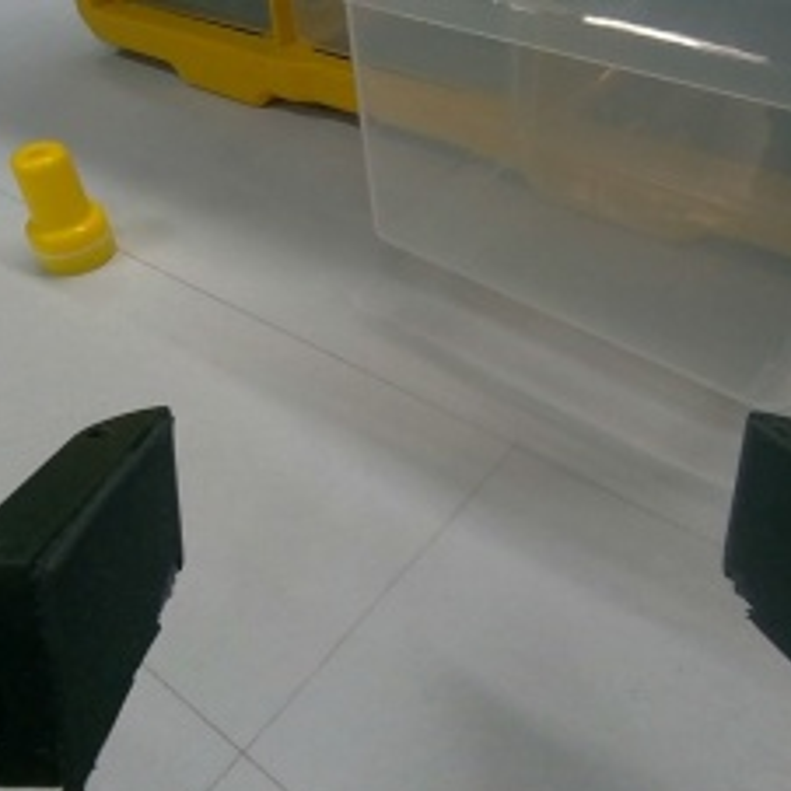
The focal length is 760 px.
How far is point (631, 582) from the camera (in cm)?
16.0
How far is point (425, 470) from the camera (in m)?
0.18
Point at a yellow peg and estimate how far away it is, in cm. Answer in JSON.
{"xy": [68, 232], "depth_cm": 24.1}
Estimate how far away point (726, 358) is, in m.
0.16
